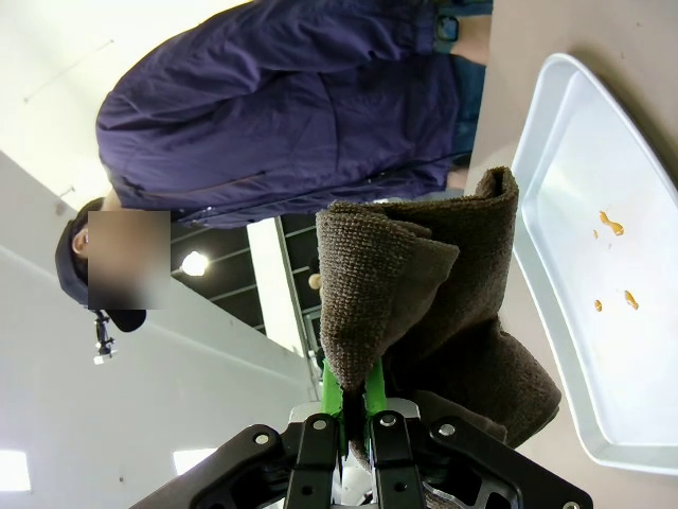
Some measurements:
Prompt: Measure pixel (215,63) to pixel (431,262), straight line. (Unit: cm) Just the number.
Response: 57

Prompt: Please give distance of pixel (513,349) from pixel (195,64). (Unit: cm) Just the number.
Response: 60

Prompt: Give me the depth of pixel (528,469). (Unit: cm) Just the number.
Response: 7

Prompt: Which is at a greater distance from the camera, pixel (410,320) or pixel (195,64)?
Response: pixel (195,64)

